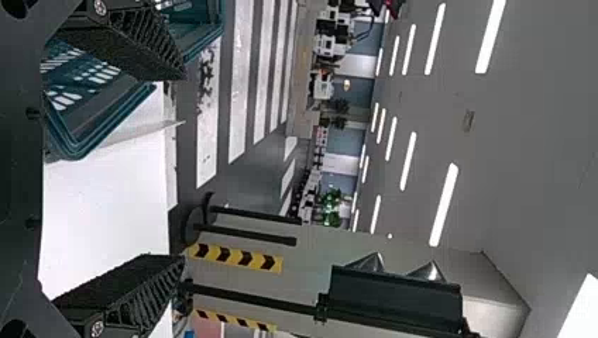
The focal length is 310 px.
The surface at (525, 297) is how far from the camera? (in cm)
233.5 cm

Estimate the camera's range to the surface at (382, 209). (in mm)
8264 mm

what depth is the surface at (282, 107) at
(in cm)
581.9 cm

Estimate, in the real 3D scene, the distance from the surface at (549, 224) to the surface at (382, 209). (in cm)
612.3 cm

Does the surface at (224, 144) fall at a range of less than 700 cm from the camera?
yes

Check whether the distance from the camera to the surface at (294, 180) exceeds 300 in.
yes

